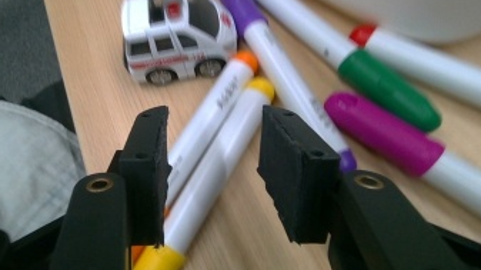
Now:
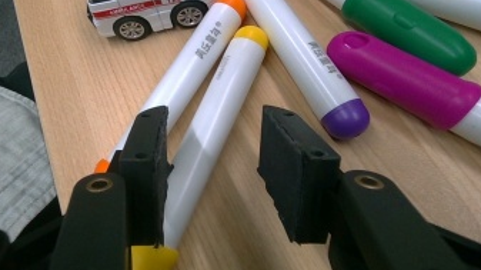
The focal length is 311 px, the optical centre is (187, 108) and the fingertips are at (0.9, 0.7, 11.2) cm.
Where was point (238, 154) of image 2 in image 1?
[245, 182]
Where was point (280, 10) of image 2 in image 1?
[286, 69]
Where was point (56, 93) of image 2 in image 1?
[94, 128]
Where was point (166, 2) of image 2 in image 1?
[192, 58]
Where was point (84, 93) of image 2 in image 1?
[119, 129]
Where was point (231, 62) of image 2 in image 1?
[243, 108]
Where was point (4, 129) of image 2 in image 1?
[41, 151]
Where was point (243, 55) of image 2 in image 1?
[253, 103]
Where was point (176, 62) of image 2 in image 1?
[199, 109]
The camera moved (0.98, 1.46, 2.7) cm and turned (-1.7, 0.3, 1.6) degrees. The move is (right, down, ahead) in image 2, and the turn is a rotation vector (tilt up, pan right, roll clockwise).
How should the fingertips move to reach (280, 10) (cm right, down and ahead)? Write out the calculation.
Same point in image 1: (286, 69)
Lens distortion: small
Corrected for the turn = (286, 69) rotated by (1.7, -0.3, -1.6) degrees = (283, 57)
Shift in y = 57 − 10 = 47 px
Pixels from centre = 57 − 108 = -51 px
Depth = (focal length × move down − pixels from centre × move ahead) ÷ shift = (311 × 1.46 − (-51) × 2.7) ÷ 47 = (454.06 − (-137.7)) ÷ 47 = 591.76 ÷ 47 = 12.6 cm
Right of the camera = (x − centre x) × depth ÷ focal length = (280 − 187) × 12.6 ÷ 311 = 3.8 cm
Down from the camera = (y − centre y) × depth ÷ focal length = (10 − 108) × 12.6 ÷ 311 = -4.0 cm
Offset = (right, down, depth) − fingertips = (3.8, -4.0, 12.6) − (0.9, 0.7, 11.2) = (2.9, -4.7, 1.4) cm
Would closing now pinch that exact spot? no
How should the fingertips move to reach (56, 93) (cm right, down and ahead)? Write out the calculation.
Same point in image 1: (94, 128)
Lens distortion: small
Corrected for the turn = (94, 128) rotated by (1.7, -0.3, -1.6) degrees = (93, 121)
Shift in x = 93 − 56 = 37 px
Pixels from centre = 93 − 187 = -94 px
Depth = (focal length × move right − pixels from centre × move ahead) ÷ shift = (311 × 0.98 − (-94) × 2.7) ÷ 37 = (304.78 − (-253.8)) ÷ 37 = 558.58 ÷ 37 = 15.1 cm
Right of the camera = (x − centre x) × depth ÷ focal length = (56 − 187) × 15.1 ÷ 311 = -6.4 cm
Down from the camera = (y − centre y) × depth ÷ focal length = (93 − 108) × 15.1 ÷ 311 = -0.7 cm
Offset = (right, down, depth) − fingertips = (-6.4, -0.7, 15.1) − (0.9, 0.7, 11.2) = (-7.3, -1.4, 3.9) cm
Would closing now pinch that exact spot? no
